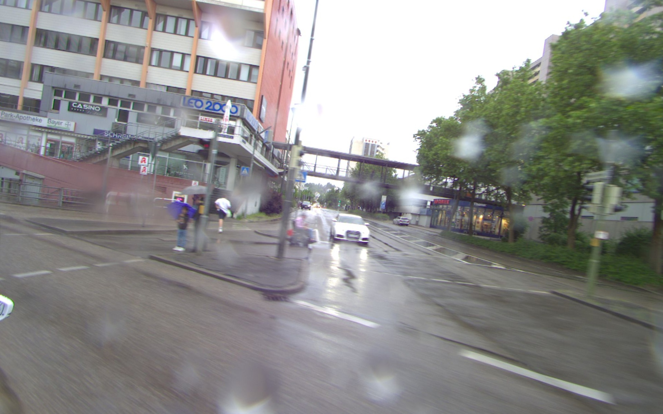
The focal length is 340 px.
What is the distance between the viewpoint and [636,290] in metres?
15.8

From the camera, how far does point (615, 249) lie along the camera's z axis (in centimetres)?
2551

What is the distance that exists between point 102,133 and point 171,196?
13402 millimetres

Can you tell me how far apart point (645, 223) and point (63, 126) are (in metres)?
52.8

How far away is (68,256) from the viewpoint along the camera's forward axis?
7272 millimetres

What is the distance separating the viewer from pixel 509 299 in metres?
8.28

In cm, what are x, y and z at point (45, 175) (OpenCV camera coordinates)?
(-1798, -245, 2134)

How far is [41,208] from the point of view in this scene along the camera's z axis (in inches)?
686

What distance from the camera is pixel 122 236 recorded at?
446 inches

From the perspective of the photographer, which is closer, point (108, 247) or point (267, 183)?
point (108, 247)

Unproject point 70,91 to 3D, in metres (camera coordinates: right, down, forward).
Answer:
(-24.20, -11.10, 31.45)

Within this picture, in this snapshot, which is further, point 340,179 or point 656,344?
point 340,179

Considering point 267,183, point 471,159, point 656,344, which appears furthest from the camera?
point 267,183

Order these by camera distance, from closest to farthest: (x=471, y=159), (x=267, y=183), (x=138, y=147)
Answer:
(x=138, y=147), (x=471, y=159), (x=267, y=183)

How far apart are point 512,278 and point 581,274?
1134 cm

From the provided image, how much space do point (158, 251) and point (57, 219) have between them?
8112mm

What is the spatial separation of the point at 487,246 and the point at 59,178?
33.3 m

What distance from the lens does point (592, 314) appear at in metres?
7.60

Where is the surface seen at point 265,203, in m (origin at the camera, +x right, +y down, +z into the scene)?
(-6.44, -1.19, 32.38)

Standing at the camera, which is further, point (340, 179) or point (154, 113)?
point (340, 179)

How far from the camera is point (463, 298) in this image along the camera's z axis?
7799mm

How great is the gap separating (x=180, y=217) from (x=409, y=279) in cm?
660

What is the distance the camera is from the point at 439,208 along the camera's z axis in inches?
2489
